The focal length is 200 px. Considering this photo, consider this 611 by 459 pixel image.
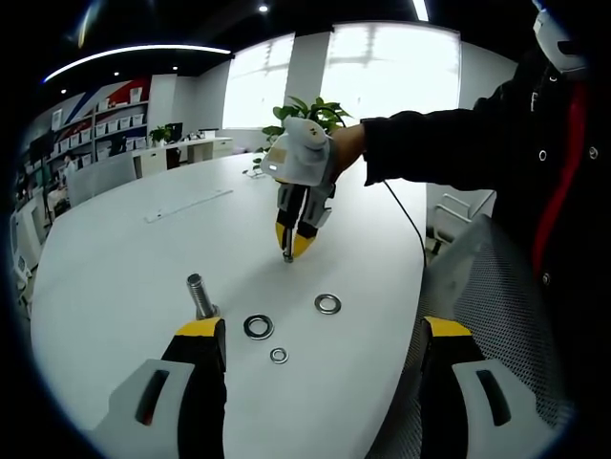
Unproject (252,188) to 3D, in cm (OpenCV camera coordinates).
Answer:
(-20.9, -14.9, 63.8)

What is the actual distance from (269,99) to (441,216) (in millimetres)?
3314

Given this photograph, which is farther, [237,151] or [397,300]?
[237,151]

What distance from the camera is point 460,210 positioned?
4.195 feet

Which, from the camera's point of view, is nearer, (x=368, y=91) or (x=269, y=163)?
(x=269, y=163)

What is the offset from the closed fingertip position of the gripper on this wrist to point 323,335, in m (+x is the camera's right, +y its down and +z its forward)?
(0.006, 0.062, 0.102)

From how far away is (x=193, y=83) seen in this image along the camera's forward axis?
3.852 m

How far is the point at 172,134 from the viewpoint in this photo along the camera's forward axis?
259.4 centimetres

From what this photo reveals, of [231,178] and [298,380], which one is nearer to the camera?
[298,380]

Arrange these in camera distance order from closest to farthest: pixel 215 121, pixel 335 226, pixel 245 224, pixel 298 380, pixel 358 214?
pixel 298 380
pixel 245 224
pixel 335 226
pixel 358 214
pixel 215 121

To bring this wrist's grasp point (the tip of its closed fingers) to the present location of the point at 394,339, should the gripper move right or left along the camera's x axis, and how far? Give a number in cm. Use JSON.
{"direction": "right", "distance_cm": 9.7}

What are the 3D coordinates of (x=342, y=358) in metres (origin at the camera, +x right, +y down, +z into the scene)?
(0.030, 0.138, 0.192)

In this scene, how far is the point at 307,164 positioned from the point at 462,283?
26.0 centimetres

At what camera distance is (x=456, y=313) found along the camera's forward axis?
0.640 ft

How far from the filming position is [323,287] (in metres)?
0.289

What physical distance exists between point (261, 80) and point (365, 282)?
13.251 feet

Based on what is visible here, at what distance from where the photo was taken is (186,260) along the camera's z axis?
293mm

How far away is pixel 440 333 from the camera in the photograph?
81 mm

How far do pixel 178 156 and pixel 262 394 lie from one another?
419.8cm

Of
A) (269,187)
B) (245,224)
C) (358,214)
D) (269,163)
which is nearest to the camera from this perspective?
(269,163)

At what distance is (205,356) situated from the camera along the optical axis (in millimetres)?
67

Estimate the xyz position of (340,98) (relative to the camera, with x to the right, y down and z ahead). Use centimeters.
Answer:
(34.7, -185.8, 233.1)

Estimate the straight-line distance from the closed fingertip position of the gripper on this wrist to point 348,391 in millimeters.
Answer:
112

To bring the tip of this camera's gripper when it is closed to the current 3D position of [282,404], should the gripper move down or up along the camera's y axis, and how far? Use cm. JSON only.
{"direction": "down", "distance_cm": 10.2}

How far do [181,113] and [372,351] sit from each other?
21.391 ft

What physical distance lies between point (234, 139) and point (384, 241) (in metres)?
4.097

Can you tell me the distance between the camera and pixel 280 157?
20.6 centimetres
